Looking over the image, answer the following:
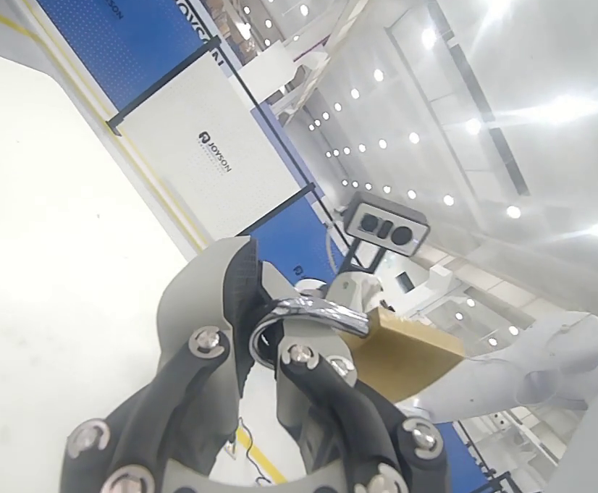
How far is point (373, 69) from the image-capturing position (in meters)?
7.097

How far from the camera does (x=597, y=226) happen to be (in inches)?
198.14

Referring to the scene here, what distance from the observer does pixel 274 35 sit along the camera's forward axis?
8.147m

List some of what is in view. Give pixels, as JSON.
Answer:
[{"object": "lock", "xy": [406, 357]}]

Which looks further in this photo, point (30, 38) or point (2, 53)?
point (30, 38)

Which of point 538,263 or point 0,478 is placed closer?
point 0,478

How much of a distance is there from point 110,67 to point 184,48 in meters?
0.608

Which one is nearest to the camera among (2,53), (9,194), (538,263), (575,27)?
(9,194)

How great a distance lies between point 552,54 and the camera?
4.255m

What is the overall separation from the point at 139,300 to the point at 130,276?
40mm

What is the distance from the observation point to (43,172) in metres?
0.407

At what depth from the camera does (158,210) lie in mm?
2845

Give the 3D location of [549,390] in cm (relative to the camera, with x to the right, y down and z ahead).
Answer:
(36.9, 21.1, 51.4)

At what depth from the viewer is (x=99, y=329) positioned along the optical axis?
0.333 metres

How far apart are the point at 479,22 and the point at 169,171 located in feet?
15.037

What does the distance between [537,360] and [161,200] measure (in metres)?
2.950

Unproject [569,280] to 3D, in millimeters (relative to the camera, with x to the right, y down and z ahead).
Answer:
(4505, 569, 5994)

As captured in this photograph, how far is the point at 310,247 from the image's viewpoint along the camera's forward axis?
3.227 m
